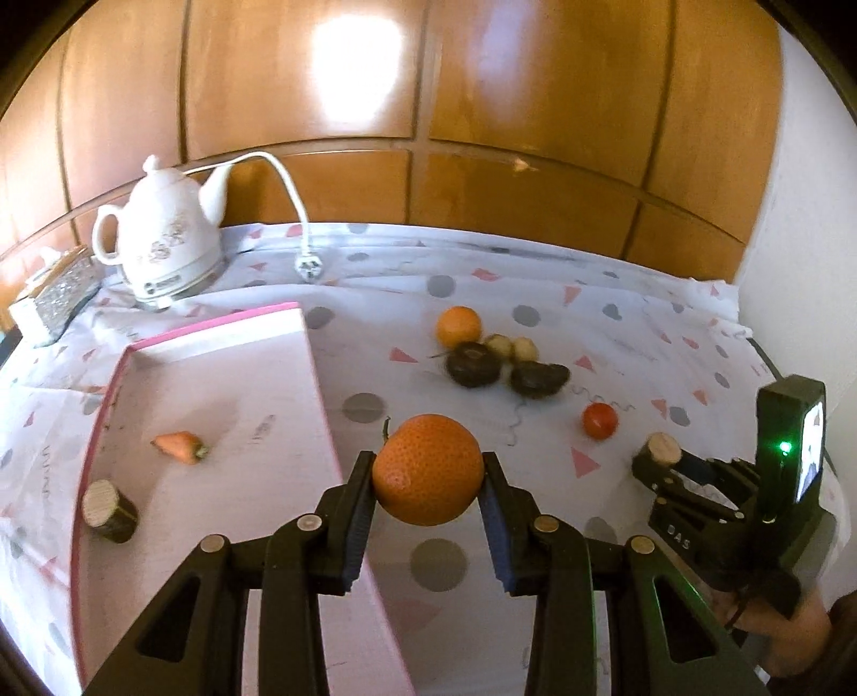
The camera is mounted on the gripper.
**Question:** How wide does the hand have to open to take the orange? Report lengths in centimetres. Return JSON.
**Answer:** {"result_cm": 3.5}

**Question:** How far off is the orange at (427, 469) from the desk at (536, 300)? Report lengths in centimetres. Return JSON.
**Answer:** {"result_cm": 31.5}

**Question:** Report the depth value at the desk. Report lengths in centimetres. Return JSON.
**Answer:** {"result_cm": 36.1}

